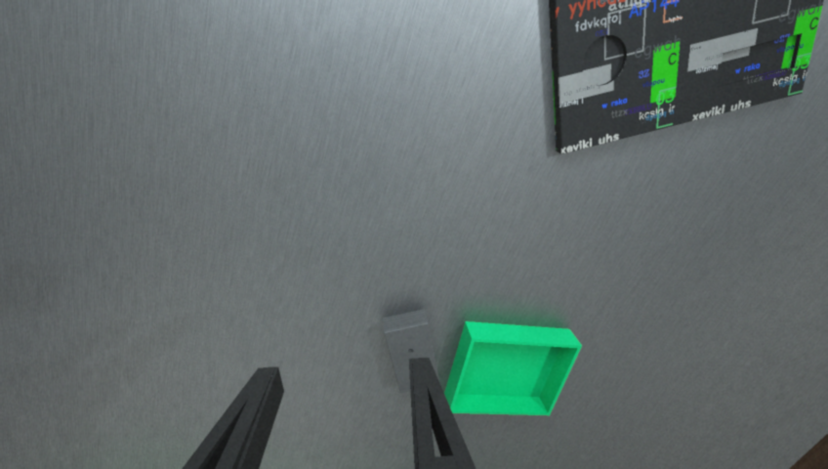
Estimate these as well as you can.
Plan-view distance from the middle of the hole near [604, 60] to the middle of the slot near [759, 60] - 4 inches
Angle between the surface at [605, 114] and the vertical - 90°
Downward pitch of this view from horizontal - 63°
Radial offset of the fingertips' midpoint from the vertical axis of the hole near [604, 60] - 7 inches
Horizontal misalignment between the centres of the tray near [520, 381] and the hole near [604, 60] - 10 inches
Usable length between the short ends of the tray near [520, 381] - 3 inches
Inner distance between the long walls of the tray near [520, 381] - 3 inches
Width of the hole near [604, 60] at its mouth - 1 inch
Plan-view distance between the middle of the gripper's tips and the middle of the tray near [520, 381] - 8 inches
